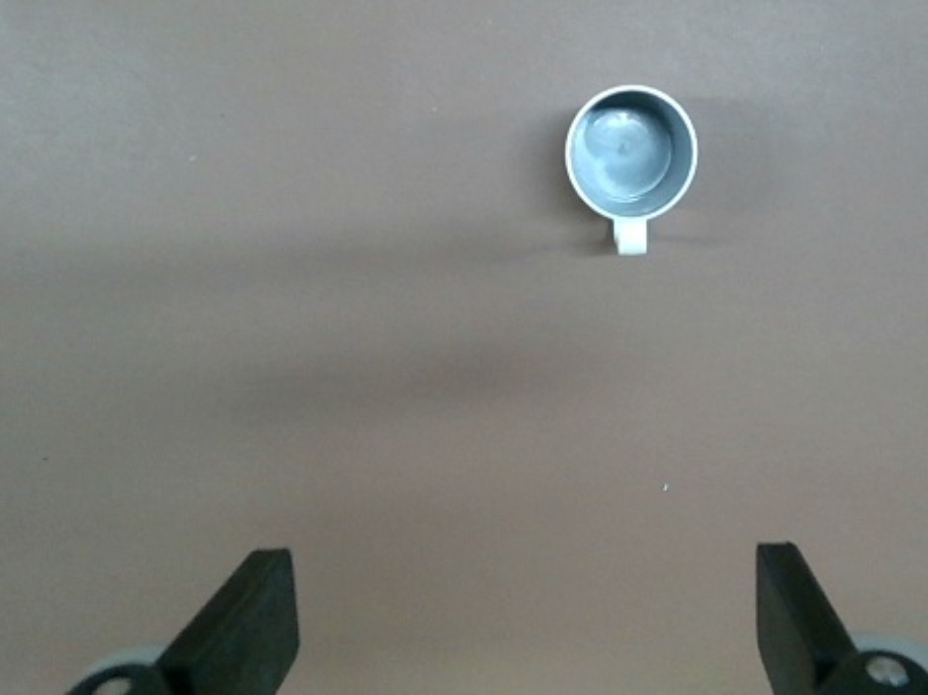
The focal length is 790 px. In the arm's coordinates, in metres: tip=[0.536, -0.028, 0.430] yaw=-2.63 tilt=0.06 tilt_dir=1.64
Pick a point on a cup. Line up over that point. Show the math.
Cup: pixel (631, 138)
Going straight down, the gripper lands at: (574, 255)
Gap right in the picture ≈ 0.043 m
Gap up in the picture ≈ 0.086 m
Picture right, in the arm's axes = (cos(yaw), sin(yaw)) = (cos(-2.63), sin(-2.63)) = (-0.872, -0.490)
Picture up, in the arm's axes = (-sin(yaw), cos(yaw)) = (0.490, -0.872)
Move = gap right * picture right + gap up * picture up = 0.043 * (-0.872, -0.490) + 0.086 * (0.490, -0.872) = (0.005, -0.096) m
New position = tip + move = (0.536, -0.028) + (0.005, -0.096) = (0.541, -0.124) m
Length of the move = sqrt(0.005^2 + (-0.096)^2) = 0.096 m
Lined up to begin with (within 0.02 m)? 0.096 >= 0.02, so no
